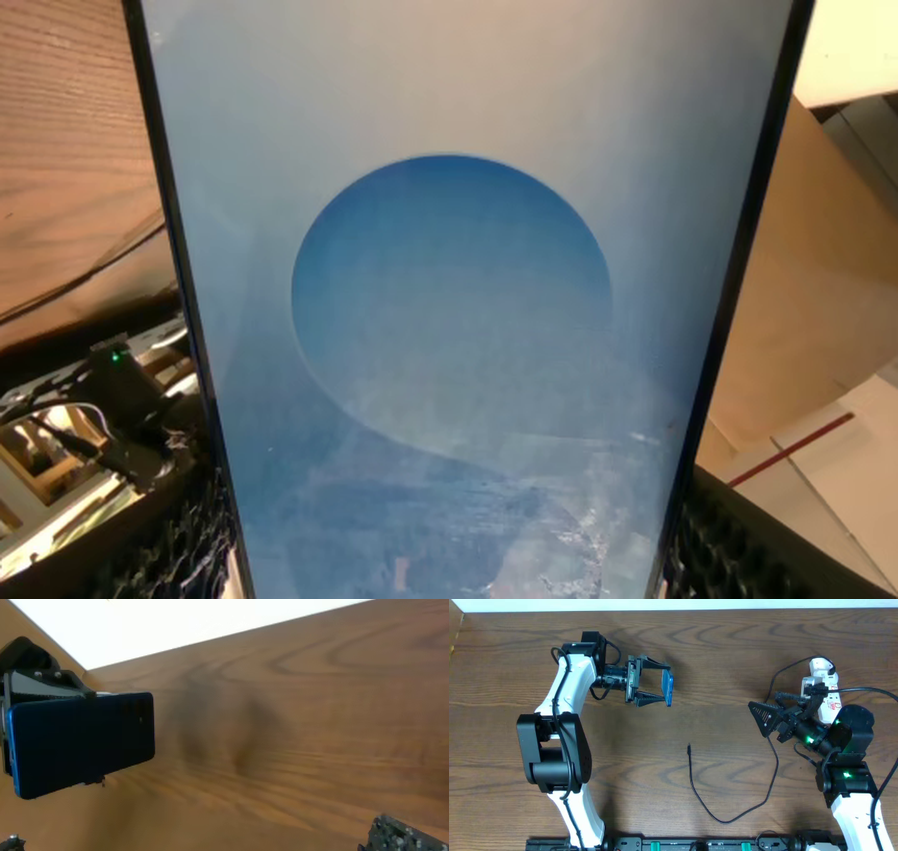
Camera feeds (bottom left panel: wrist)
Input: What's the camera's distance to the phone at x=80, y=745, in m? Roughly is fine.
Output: 0.28 m.
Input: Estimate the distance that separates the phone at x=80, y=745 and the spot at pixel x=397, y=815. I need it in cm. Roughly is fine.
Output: 28 cm.
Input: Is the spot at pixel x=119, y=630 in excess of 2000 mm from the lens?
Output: No.
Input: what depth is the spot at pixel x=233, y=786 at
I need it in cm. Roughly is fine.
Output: 43 cm.
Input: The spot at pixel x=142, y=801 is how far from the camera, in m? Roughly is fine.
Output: 0.51 m.
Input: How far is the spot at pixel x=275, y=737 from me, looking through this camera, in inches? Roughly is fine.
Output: 18 in.
